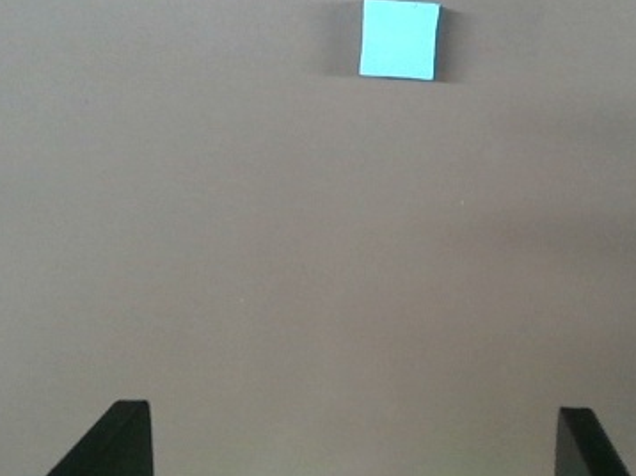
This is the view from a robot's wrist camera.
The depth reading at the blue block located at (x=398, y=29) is 535 millimeters.
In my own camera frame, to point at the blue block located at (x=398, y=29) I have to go up.
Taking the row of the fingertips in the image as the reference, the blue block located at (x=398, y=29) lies above it.
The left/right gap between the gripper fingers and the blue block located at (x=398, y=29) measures 10 millimeters right.
